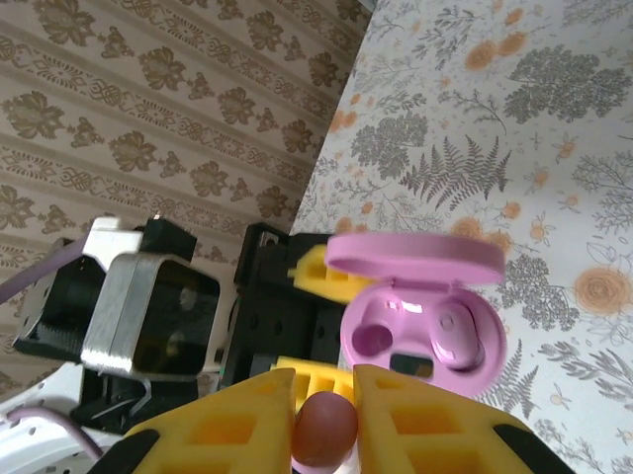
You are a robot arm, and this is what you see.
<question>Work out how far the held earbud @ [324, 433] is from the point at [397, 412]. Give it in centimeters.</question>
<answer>~2.2 centimeters</answer>
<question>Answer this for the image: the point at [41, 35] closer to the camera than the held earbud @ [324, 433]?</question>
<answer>no</answer>
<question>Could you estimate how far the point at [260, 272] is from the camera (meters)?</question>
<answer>0.184 meters, roughly.</answer>
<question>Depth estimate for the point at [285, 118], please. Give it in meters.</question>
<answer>I'd say 0.755 meters.</answer>
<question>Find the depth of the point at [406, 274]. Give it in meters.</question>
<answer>Roughly 0.144 meters.</answer>
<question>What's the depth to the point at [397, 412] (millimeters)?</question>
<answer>About 70 millimeters from the camera.</answer>
